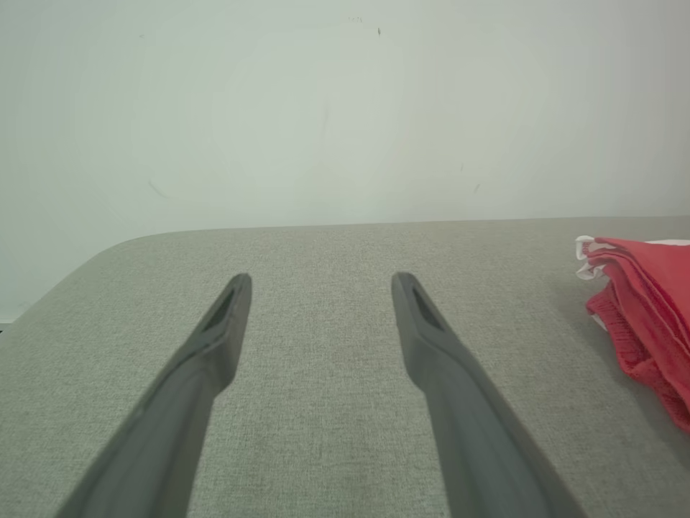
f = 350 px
Pixel [598, 405] sits 9 inches from the camera.
Pixel [631, 175] is farther from the camera than pixel [435, 377] by 24 inches.
The distance from the camera to pixel [321, 298] is 13 inches.
